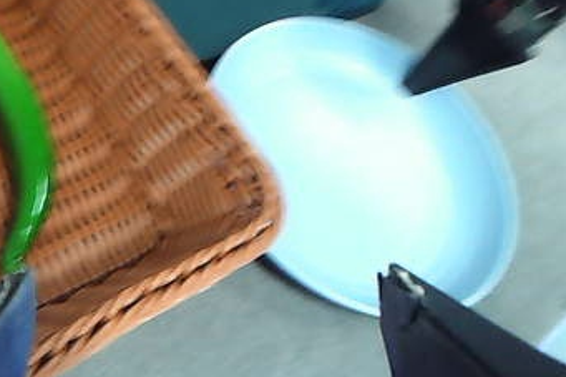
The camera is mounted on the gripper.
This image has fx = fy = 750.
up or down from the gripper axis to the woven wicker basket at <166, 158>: down
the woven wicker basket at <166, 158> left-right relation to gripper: left
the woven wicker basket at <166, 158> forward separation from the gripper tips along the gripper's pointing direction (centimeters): 24
